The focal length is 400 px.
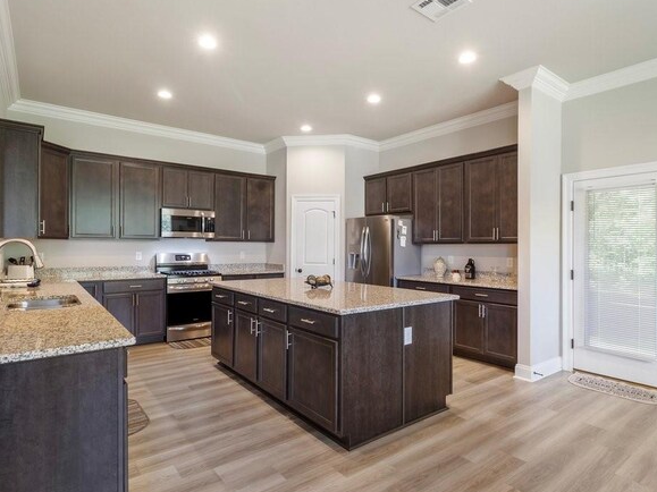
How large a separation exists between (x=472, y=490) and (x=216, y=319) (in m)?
2.86

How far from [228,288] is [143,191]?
7.72 ft

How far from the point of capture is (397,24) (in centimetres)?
308

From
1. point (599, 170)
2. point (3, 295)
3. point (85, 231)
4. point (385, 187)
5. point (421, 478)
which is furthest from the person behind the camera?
point (385, 187)

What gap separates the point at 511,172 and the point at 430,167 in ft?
3.64

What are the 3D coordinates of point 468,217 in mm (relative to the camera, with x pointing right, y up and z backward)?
(1676, 345, -4785)

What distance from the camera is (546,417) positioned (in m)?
2.97

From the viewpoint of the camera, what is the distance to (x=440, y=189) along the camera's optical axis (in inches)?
201

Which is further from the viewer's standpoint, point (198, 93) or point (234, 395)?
point (198, 93)

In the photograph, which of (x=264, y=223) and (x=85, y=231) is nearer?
(x=85, y=231)

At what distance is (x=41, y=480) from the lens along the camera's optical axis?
137cm

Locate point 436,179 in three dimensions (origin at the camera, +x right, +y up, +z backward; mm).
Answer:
(1393, 856, -5157)

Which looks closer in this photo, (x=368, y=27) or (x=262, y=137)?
(x=368, y=27)

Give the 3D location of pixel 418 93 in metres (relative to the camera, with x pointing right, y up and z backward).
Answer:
(0.99, 1.68, -4.41)

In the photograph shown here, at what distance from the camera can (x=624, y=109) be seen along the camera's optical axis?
3.78 meters

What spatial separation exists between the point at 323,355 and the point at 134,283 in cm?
327

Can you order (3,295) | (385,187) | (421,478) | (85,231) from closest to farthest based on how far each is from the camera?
(421,478), (3,295), (85,231), (385,187)

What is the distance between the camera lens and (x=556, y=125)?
4.14 m

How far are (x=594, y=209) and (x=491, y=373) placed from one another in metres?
1.92

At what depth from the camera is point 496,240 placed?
14.7ft

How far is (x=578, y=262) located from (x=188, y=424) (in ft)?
12.9

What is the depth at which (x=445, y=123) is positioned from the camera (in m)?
5.40

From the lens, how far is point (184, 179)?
18.2ft
